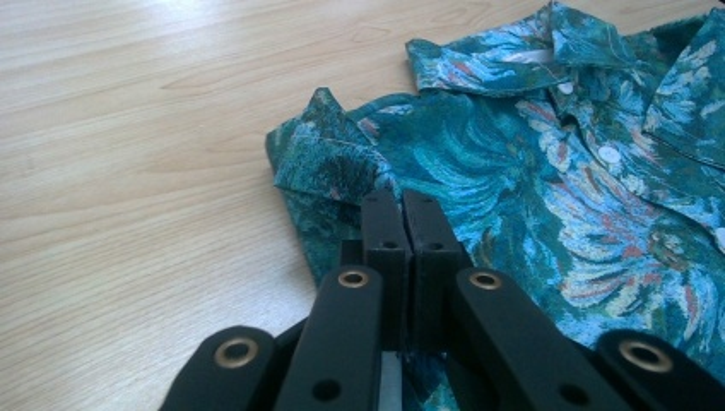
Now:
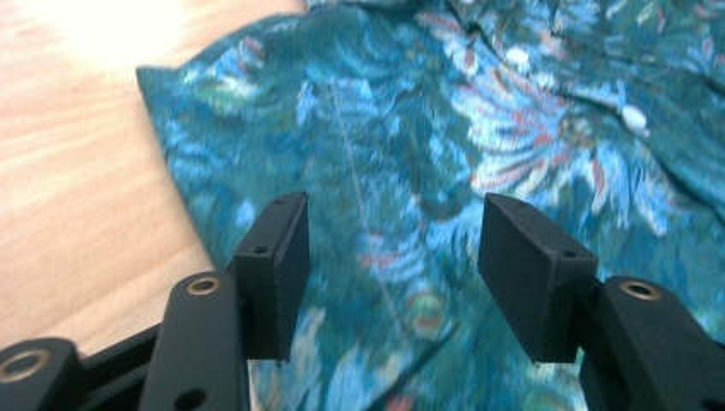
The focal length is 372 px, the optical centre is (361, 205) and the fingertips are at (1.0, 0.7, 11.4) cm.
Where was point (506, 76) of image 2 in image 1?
[598, 174]
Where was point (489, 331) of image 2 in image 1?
out of view
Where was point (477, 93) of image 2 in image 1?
[569, 191]
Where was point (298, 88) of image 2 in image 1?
[407, 172]
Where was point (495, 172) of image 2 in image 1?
[584, 281]
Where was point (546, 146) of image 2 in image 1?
[635, 260]
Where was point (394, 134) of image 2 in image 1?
[495, 235]
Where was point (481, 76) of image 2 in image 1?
[573, 172]
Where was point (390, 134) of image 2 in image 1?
[492, 234]
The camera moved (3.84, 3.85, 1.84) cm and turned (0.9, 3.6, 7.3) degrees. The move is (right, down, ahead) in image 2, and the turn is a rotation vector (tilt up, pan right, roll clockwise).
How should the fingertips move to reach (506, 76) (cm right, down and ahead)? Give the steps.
Match in image 1: (598, 174)
Lens distortion: small
With the camera's turn undone = (598, 174) rotated by (-0.9, -3.6, -7.3) degrees = (561, 154)
Parallax in y = 154 - 76 = 78 px
Pixels from centre = 154 - 205 = -51 px
Depth = (focal length · move down - pixels from centre · move ahead) / parallax = (372 · 3.85 - (-51) · 1.84) / 78 = (1432.2 - (-93.84)) / 78 = 1526.04 / 78 = 19.6 cm
Right of the camera = (x - centre x) · depth / focal length = (506 - 361) · 19.6 / 372 = 7.6 cm
Down from the camera = (y - centre y) · depth / focal length = (76 - 205) · 19.6 / 372 = -6.8 cm
From the fingertips = (right, down, depth) - fingertips = (7.6, -6.8, 19.6) - (1.0, 0.7, 11.4) = (6.6, -7.5, 8.2) cm
If I closed now, would that point be between the fingertips? no
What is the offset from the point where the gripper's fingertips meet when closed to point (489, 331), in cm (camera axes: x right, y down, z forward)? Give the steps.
Match in image 1: out of view, so can't triangulate
Depth ≈ 12.1 cm
Right of the camera = (x - centre x) · depth / focal length = (489 - 361) · 12.1 / 372 = 4.2 cm
Down from the camera = (y - centre y) · depth / focal length = (331 - 205) · 12.1 / 372 = 4.1 cm
From the fingertips = (right, down, depth) - fingertips = (4.2, 4.1, 12.1) - (1.0, 0.7, 11.4) = (3.2, 3.4, 0.7) cm
If I closed now, would that point be between the fingertips? no
